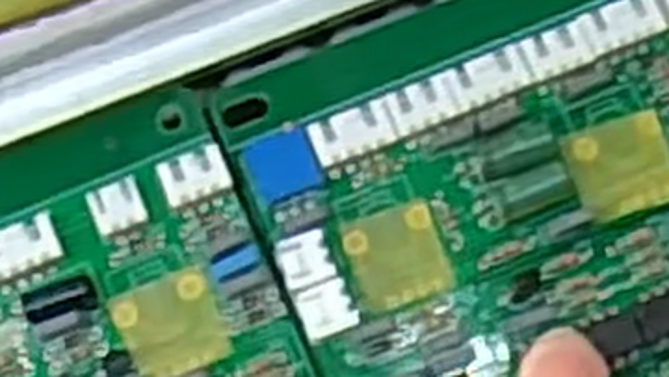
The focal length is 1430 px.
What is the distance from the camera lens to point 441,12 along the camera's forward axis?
0.779 feet

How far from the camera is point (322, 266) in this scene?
8.62 inches

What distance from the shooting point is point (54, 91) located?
0.724ft

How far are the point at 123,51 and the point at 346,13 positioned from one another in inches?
1.47

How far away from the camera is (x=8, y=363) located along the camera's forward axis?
0.712 ft

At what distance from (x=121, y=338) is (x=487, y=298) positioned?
2.24 inches

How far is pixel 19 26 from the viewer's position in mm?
217

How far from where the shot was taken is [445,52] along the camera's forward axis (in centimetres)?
23.1

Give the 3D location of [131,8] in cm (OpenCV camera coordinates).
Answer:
(-3.2, -2.8, 22.2)

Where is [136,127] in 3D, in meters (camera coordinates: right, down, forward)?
(-0.032, -0.010, 0.229)

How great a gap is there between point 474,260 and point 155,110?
5.6 centimetres

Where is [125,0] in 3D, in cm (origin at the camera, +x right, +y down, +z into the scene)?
(-3.3, -2.9, 22.1)

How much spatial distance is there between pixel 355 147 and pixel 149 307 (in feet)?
0.133

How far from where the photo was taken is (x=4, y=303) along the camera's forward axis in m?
0.218

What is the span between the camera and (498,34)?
0.759ft

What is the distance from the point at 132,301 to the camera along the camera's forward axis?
221 mm
